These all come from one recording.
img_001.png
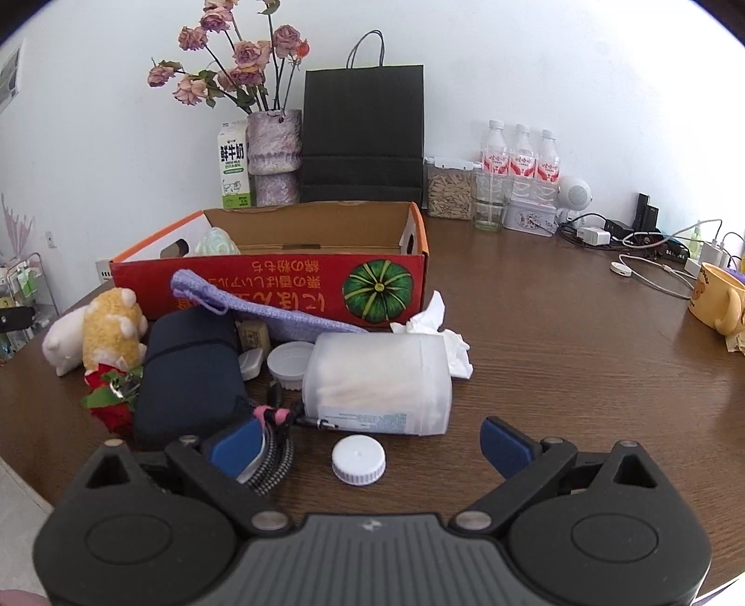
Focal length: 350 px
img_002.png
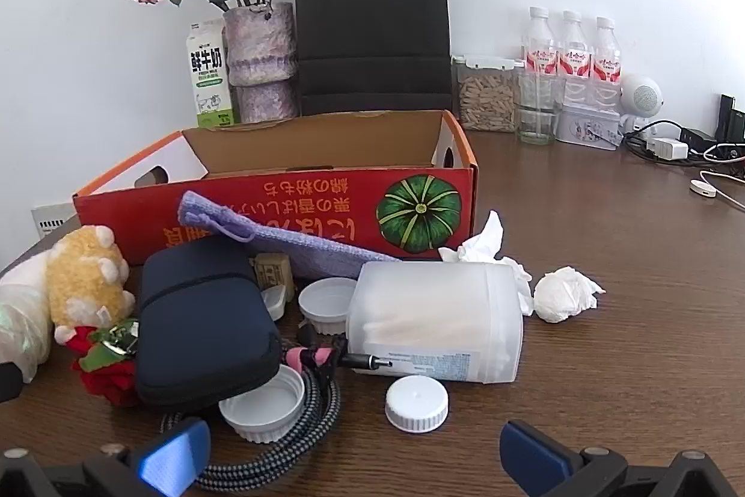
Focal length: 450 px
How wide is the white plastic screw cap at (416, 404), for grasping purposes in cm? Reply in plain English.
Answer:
Something like 3.0 centimetres.
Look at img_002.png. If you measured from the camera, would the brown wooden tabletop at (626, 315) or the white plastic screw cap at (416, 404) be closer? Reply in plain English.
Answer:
Closer: the white plastic screw cap
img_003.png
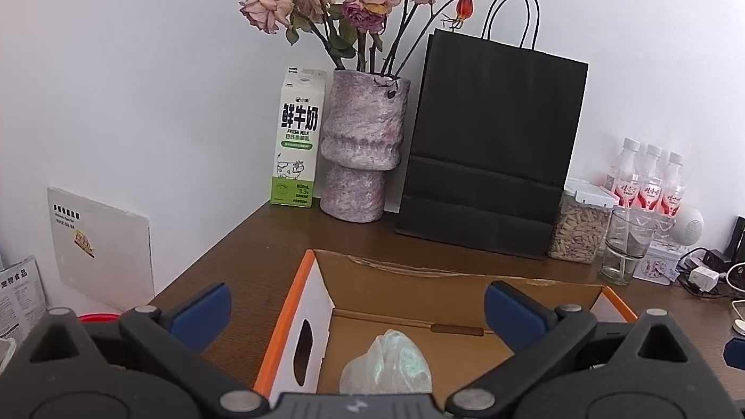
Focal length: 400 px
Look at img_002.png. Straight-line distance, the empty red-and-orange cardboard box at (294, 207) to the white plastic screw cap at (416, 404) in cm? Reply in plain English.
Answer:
It comes to 17.5 centimetres.
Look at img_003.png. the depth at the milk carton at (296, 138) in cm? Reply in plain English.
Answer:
I'd estimate 65.3 centimetres.
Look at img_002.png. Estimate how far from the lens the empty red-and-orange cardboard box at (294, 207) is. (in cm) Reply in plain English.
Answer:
Roughly 31.2 centimetres.
